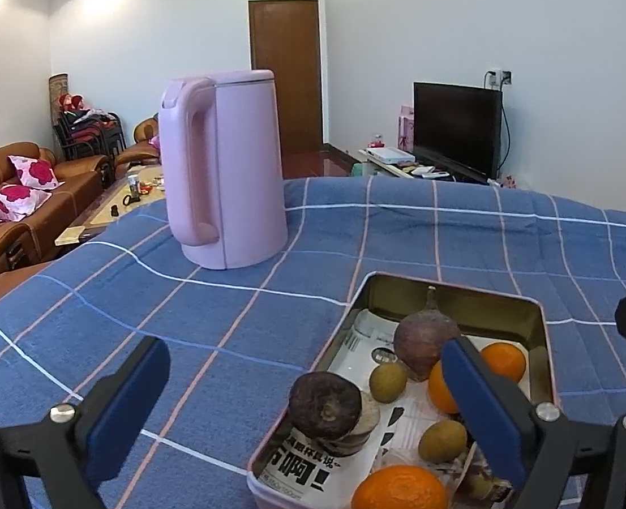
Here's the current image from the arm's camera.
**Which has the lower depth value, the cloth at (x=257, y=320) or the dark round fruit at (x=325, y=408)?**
the dark round fruit

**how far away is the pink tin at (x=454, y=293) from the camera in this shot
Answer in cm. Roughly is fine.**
~26cm

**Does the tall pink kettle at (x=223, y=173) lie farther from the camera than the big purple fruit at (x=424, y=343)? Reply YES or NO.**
YES

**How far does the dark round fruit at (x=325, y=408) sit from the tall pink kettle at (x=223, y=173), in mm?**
~258mm

